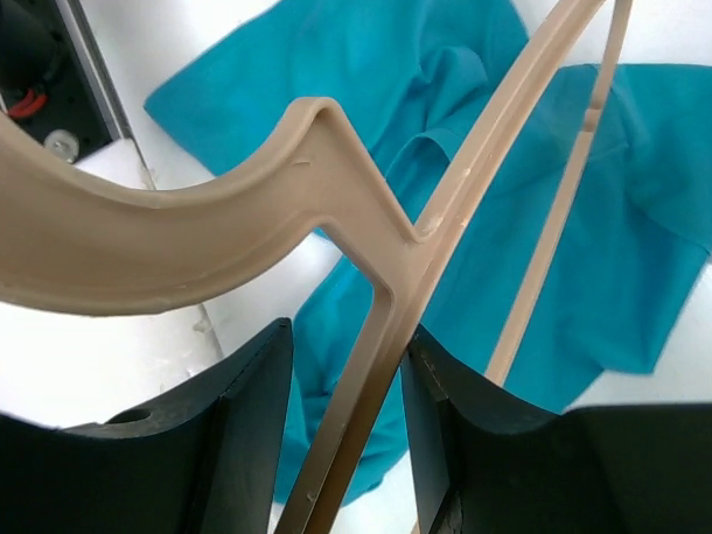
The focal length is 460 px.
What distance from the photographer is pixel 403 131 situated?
1.019 feet

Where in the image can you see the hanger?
(128,253)

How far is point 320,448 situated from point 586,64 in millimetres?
315

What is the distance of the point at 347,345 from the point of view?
0.994ft

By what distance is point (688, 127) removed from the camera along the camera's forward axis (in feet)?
0.950

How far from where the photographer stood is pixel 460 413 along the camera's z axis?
0.236 ft

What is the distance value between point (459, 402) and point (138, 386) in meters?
0.327

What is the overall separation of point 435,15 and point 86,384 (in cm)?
37.1

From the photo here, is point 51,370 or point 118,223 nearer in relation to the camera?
point 118,223

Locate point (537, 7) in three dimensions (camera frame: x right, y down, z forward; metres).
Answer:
(0.134, -0.192, 0.336)

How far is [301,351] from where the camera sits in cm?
31.0

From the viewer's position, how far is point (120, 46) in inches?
15.09

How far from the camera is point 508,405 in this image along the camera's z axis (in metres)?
0.077

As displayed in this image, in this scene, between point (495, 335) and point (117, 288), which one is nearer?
point (117, 288)

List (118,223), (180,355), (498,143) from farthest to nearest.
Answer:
(180,355)
(498,143)
(118,223)

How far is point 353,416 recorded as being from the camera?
0.371 feet

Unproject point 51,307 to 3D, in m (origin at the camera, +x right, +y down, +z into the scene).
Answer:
(-0.046, 0.006, 0.070)

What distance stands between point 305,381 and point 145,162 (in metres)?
0.217
